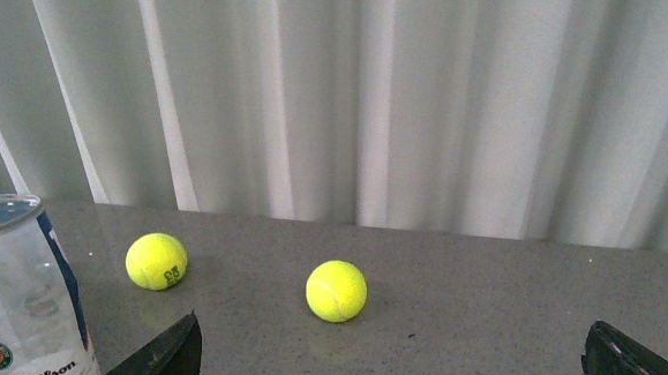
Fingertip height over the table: 0.283 m
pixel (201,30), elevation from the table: 0.281 m
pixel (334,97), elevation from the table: 0.194 m
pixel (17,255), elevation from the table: 0.204 m
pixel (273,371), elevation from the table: 0.000 m
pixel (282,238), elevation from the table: 0.000 m
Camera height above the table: 0.352 m
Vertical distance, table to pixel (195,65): 0.237 m
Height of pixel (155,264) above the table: 0.044 m
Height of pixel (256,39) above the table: 0.272 m
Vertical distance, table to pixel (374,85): 0.220 m
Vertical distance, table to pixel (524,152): 0.140 m
